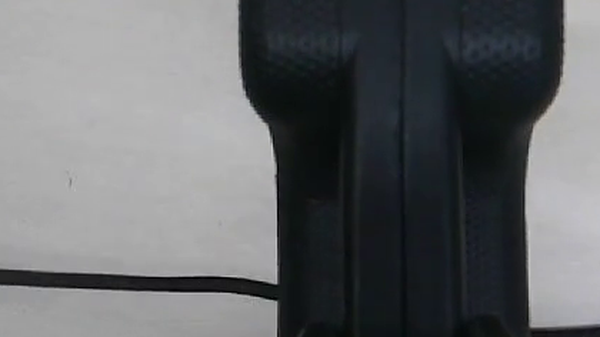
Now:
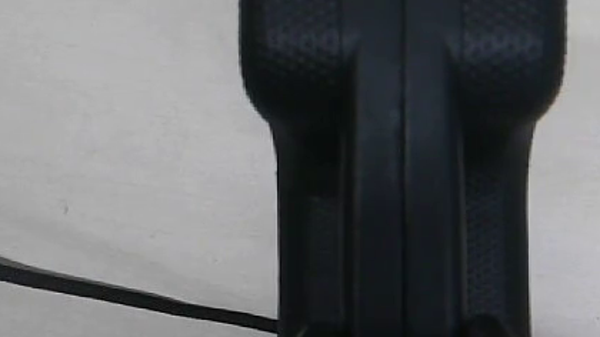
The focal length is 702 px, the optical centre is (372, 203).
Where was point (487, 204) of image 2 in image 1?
moved
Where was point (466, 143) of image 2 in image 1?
moved
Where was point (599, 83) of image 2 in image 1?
[583, 40]
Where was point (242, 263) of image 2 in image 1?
[236, 236]
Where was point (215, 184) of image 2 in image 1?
[206, 159]
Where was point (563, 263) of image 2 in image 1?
[556, 221]
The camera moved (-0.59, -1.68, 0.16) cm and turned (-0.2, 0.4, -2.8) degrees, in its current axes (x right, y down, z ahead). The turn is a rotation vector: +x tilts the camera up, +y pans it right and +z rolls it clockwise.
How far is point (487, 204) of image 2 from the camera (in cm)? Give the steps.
In image 1: it moved, so can't triangulate
Depth ≈ 13.5 cm
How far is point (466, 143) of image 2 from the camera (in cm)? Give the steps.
In image 1: it moved, so can't triangulate
Depth ≈ 12.7 cm
